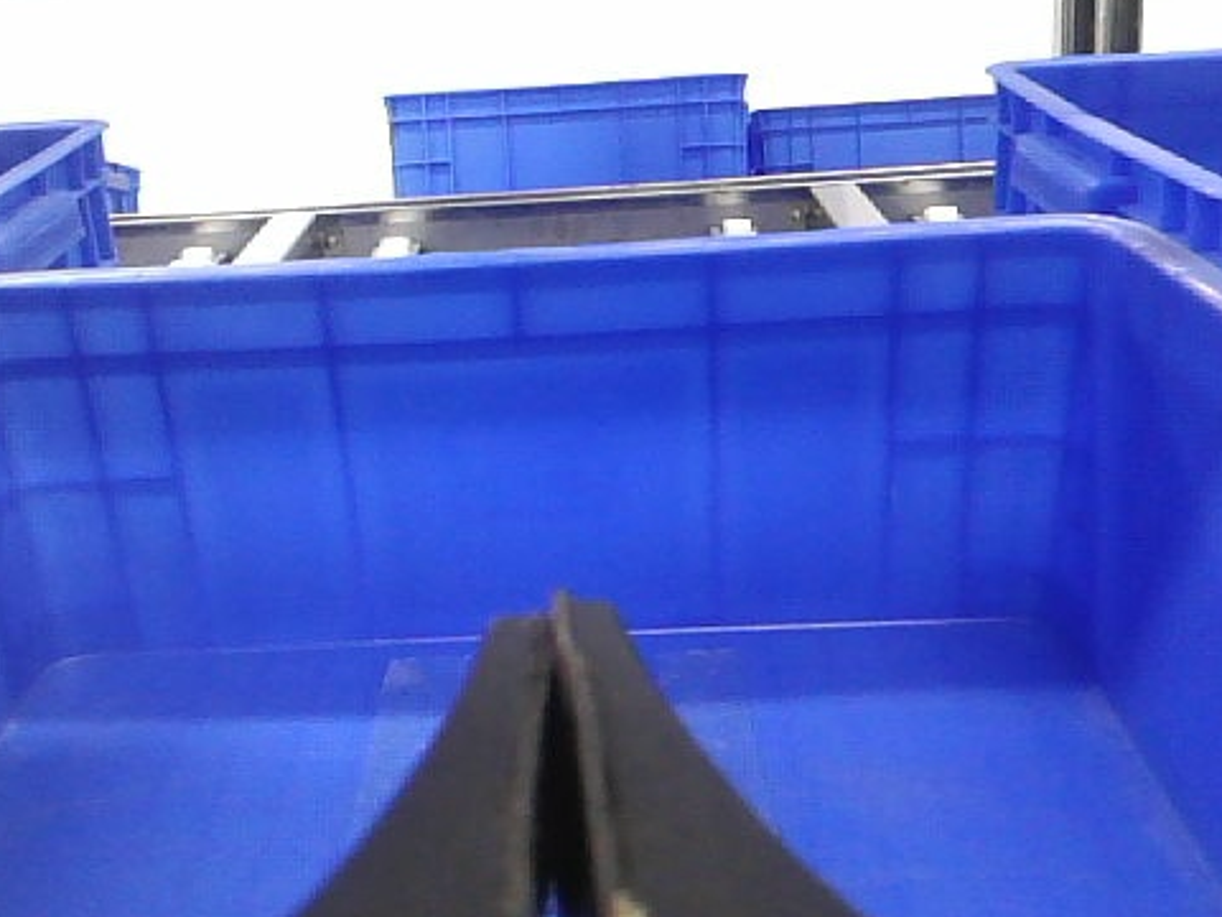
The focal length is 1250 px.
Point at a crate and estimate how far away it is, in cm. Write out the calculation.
Pixel: (619, 133)
Edges: (393, 147), (743, 124)
Span in the image = √((743 - 393)² + (147 - 124)²) = 351 px
Actual span ≈ 42.3 cm
Depth = focal length · actual span / span in the image = 1250 · 42.3 / 351 = 150.6 cm
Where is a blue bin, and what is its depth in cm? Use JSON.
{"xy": [115, 569], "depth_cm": 49.3}
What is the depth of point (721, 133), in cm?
150.1
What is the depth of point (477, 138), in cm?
152.1
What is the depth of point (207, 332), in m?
0.46
